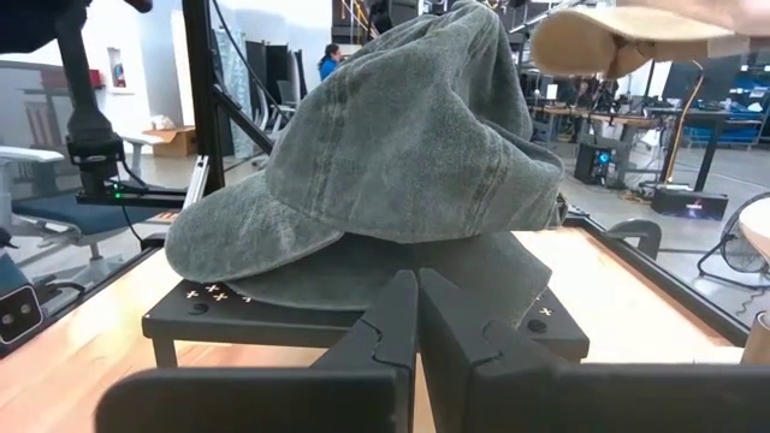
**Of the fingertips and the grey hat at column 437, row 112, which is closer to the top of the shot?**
the grey hat at column 437, row 112

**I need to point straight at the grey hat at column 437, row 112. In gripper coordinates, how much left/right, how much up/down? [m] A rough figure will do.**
right 0.01, up 0.04

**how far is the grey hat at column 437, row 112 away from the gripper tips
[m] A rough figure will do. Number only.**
0.07

